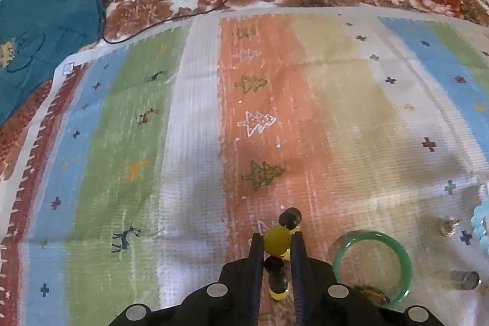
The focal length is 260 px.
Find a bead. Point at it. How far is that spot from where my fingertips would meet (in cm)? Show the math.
Where the fingertips would meet: at (276, 246), depth ≈ 13.1 cm
Bead: at (277, 238), depth ≈ 11.8 cm
Ahead = object depth − fingertip depth = 11.8 − 13.1 = -1.3 cm
Right of the fingertips ≈ 0.1 cm
Down from the fingertips ≈ -0.7 cm
Distance = √(ahead² + right² + down²) = √((-1.3)² + 0.1² + (-0.7)²) = 1.5 cm
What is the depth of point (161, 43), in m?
0.396
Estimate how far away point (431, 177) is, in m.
0.243
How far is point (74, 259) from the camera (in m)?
0.208
